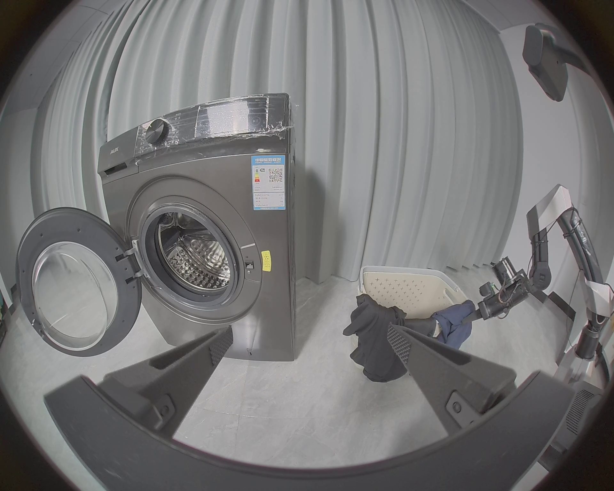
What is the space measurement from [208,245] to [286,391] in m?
0.679

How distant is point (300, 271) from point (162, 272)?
78.1cm

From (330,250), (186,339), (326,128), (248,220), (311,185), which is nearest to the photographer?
(248,220)

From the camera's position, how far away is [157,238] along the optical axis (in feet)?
1.387

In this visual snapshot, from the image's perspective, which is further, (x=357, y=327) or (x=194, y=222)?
(x=194, y=222)

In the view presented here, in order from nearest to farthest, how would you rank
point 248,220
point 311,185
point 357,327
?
point 248,220 < point 357,327 < point 311,185

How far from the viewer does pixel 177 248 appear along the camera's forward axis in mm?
648

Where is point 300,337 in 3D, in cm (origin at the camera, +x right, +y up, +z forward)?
(-3.0, -42.9, 70.4)

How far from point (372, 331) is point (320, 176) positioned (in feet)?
2.420

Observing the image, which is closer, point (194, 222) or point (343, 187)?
point (194, 222)

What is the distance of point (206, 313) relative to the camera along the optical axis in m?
0.456

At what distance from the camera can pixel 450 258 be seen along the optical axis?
46.61 inches

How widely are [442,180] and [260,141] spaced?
1.154 metres

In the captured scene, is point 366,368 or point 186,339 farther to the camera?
point 186,339

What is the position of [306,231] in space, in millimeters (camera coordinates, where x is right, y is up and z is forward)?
(-4, 80, 992)

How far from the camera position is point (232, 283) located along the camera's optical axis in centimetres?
41.0

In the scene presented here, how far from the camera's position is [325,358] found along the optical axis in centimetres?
60.4

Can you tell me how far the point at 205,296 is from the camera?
1.566ft

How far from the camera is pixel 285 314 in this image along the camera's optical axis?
1.494 feet

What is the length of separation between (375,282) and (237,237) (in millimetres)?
542

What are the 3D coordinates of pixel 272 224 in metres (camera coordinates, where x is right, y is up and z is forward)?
(-0.074, 0.044, 0.349)

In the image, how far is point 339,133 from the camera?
765 mm

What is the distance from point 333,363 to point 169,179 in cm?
81.2
